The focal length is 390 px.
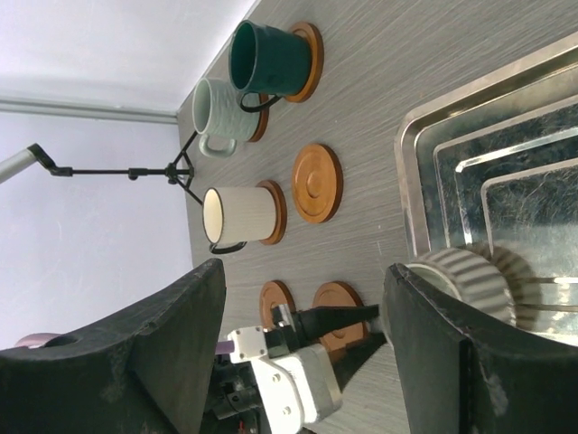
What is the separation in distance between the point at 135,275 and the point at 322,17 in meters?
0.811

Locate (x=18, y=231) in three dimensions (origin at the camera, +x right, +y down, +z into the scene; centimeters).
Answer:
(-62.8, 3.3, 94.0)

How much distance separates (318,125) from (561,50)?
0.313m

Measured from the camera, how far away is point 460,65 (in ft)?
1.130

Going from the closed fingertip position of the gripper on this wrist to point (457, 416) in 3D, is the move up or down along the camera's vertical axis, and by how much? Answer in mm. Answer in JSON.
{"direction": "down", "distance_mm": 20}

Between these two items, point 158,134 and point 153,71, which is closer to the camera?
point 153,71

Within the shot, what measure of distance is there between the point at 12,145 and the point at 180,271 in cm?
49.9

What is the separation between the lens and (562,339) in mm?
279

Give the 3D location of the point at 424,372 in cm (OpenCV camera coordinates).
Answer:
(3.4, 3.9, 9.6)

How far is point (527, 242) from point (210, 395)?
0.275 m

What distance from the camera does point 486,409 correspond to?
0.062 meters

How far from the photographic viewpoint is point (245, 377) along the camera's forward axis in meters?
0.310

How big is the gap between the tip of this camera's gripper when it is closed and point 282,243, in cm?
49.3

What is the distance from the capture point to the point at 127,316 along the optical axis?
3.65 inches

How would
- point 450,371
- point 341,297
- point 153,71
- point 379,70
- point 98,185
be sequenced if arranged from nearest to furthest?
point 450,371, point 379,70, point 341,297, point 153,71, point 98,185

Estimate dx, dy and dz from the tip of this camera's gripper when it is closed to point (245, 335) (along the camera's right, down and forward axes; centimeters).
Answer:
(-3.2, 5.2, 8.8)

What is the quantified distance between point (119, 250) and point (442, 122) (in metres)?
0.910

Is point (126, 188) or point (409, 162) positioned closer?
point (409, 162)

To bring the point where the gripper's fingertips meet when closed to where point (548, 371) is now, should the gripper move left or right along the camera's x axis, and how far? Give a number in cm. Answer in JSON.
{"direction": "right", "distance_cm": 2.6}

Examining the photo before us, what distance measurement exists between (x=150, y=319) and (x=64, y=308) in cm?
102.8

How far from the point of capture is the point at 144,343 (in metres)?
0.079

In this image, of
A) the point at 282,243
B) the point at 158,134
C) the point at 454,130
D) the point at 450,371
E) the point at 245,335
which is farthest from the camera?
the point at 158,134

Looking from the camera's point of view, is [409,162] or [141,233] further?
[141,233]

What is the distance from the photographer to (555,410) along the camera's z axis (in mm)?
49

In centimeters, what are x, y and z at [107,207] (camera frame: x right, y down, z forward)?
(-46.7, -2.4, 103.9)

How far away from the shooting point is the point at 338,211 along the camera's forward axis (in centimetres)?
51.0

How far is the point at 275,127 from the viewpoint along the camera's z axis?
639 millimetres
